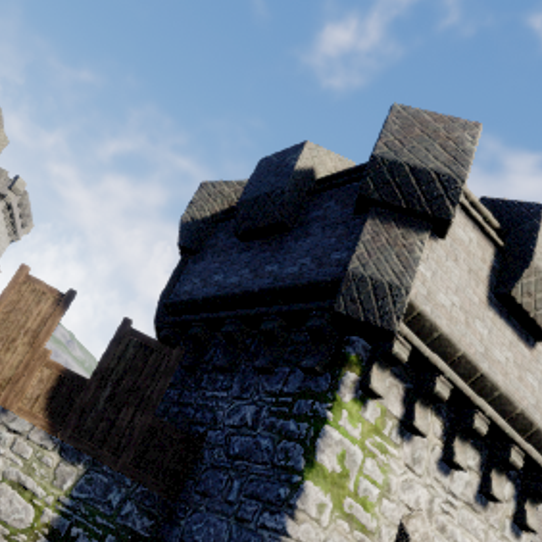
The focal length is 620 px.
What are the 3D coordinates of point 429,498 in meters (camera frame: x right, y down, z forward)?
(2.12, 3.17, 9.54)

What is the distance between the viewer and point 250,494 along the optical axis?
8482mm

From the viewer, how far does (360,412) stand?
8.81 m

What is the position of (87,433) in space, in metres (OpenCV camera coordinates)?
(-2.89, 2.51, 9.41)

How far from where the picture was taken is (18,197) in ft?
219

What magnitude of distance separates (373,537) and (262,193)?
19.1ft

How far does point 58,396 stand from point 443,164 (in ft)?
22.4

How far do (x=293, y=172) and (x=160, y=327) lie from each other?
13.4 ft

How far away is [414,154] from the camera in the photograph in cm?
961

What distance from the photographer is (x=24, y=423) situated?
9195mm

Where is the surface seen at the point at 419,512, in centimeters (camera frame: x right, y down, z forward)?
(195, 329, 933)

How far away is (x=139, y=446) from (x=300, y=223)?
180 inches

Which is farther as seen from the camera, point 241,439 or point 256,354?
point 256,354

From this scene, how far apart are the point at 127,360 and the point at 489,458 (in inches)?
230

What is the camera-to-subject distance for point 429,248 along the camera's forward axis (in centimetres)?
952

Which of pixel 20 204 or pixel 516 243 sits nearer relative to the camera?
pixel 516 243

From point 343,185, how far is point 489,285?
8.94 ft

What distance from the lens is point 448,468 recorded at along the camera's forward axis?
9933mm

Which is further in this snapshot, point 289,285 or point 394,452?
point 289,285

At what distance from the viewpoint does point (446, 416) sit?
10.1 metres

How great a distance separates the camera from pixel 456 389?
31.8 ft

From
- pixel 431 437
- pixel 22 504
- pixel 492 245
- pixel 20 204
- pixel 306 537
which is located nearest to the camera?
pixel 306 537

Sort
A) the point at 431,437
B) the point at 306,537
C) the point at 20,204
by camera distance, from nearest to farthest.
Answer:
the point at 306,537 < the point at 431,437 < the point at 20,204
